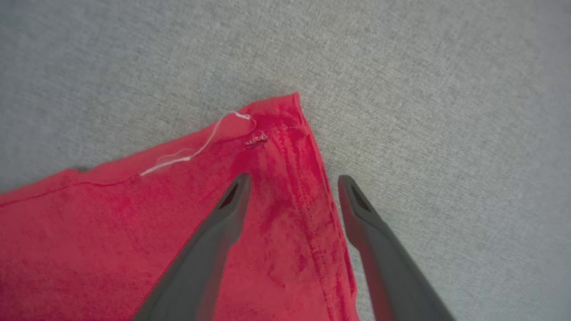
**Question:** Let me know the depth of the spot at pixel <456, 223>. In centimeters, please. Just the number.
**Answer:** 14.0

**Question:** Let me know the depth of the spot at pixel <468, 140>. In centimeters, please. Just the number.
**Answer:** 13.0

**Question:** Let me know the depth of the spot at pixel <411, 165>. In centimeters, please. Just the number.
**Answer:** 12.9

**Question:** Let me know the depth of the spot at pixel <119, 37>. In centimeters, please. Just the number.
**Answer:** 10.2

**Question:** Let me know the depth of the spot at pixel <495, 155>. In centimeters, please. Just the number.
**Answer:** 13.5

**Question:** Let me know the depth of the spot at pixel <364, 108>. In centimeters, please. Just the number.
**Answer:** 12.0

